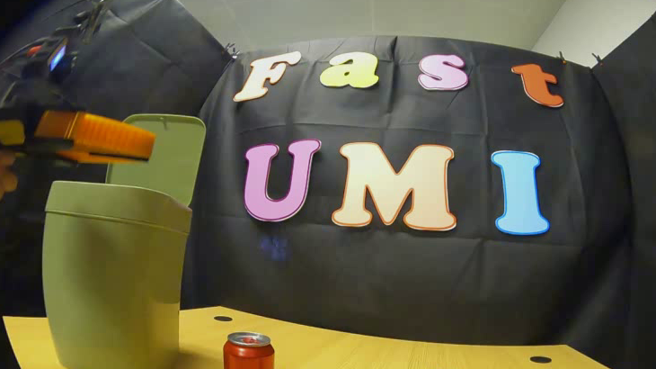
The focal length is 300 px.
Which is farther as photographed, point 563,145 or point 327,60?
point 327,60

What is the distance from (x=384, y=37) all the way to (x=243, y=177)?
3.093 ft

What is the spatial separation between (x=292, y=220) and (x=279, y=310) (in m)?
0.35

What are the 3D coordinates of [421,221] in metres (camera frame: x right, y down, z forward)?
(0.268, 0.116, 0.774)

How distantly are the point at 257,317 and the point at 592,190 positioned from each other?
4.072ft

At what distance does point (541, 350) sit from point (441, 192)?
23.66 inches

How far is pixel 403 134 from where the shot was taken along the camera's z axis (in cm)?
90.7

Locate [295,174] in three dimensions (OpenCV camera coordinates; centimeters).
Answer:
(-11.5, -4.4, 99.7)

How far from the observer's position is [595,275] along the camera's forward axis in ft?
1.70

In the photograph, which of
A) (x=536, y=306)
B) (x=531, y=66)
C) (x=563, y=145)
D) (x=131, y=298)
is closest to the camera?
(x=131, y=298)

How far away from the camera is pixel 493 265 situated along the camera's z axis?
65.5 cm

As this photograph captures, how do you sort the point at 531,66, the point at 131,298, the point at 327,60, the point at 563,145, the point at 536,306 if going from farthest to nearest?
the point at 327,60 > the point at 531,66 > the point at 563,145 > the point at 536,306 > the point at 131,298

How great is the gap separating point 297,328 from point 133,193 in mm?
685

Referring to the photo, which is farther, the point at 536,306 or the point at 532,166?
the point at 532,166

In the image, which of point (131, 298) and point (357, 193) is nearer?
point (131, 298)

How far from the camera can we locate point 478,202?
0.73 metres

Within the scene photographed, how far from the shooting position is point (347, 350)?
565mm

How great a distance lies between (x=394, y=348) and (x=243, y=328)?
1.447 ft

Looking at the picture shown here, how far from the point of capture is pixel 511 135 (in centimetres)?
77.9

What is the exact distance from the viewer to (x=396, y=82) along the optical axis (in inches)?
40.00

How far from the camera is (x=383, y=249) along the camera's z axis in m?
0.79

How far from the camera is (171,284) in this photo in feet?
1.18

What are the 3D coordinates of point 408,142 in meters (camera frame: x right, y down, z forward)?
(0.253, -0.161, 0.888)
